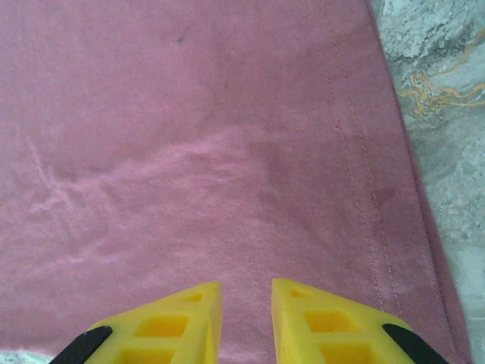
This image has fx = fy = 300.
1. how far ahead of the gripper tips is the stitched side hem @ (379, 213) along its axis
28 millimeters from the fingertips.
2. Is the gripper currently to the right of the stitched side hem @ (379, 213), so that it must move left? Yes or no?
No
